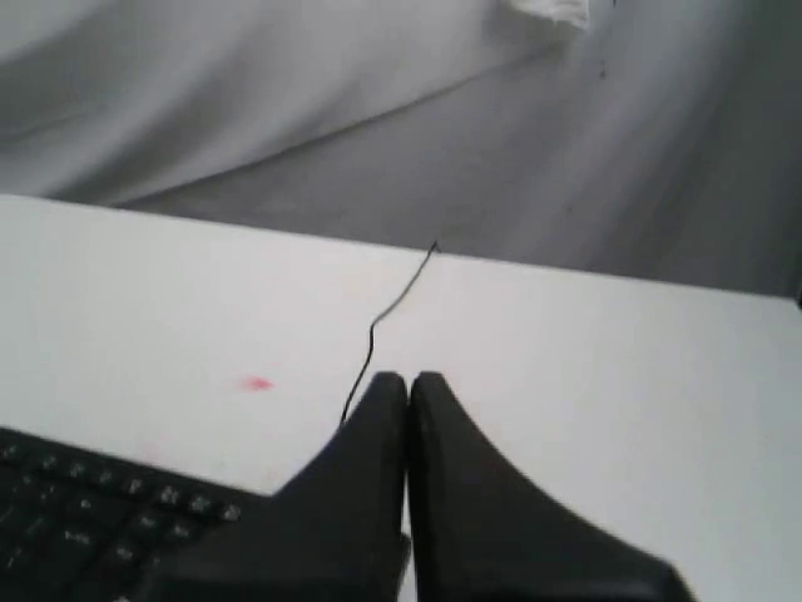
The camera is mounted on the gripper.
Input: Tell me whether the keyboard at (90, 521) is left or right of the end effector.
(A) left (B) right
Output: (A) left
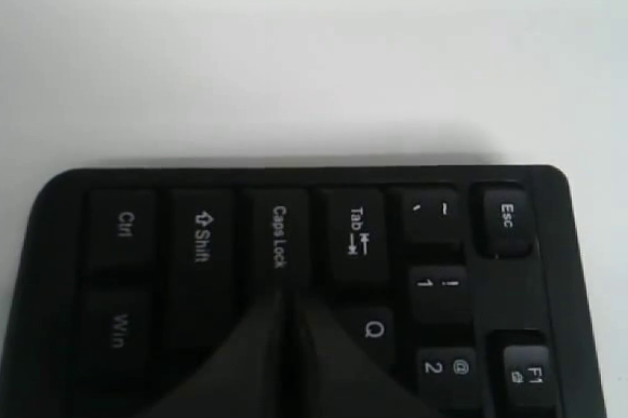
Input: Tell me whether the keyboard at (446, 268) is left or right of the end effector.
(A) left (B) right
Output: (B) right
